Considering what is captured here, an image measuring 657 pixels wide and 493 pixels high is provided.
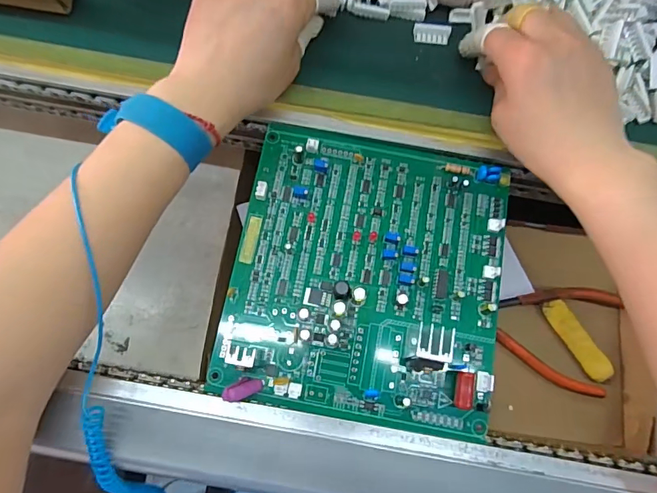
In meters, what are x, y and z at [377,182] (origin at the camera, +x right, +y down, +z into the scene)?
(0.035, -0.045, 0.313)

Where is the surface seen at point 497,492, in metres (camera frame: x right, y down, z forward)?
(0.099, 0.144, 0.259)

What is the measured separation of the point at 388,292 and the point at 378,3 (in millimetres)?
221

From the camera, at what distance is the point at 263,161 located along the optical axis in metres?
0.316

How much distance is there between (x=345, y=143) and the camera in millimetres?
319

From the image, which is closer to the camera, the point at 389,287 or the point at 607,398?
the point at 389,287

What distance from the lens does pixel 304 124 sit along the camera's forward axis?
1.045 ft

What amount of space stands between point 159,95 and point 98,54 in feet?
0.373

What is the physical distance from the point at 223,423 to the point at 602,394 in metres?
0.312

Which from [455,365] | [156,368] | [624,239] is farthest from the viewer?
[156,368]

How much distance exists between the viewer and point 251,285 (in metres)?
0.292

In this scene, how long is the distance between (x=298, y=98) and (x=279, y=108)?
0.015 m

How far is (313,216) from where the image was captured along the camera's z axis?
30.6 cm

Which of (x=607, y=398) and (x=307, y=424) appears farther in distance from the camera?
(x=607, y=398)

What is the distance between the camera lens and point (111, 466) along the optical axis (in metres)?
0.255

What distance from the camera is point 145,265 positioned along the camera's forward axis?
396mm

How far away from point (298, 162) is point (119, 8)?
0.200 meters

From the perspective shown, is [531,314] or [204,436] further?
[531,314]

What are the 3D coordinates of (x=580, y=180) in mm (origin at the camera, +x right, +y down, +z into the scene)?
(144, -38, 253)

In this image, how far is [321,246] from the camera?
301 mm

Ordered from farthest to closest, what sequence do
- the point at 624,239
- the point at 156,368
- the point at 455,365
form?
the point at 156,368, the point at 455,365, the point at 624,239

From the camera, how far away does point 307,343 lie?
0.285 m

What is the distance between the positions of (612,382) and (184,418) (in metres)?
0.351
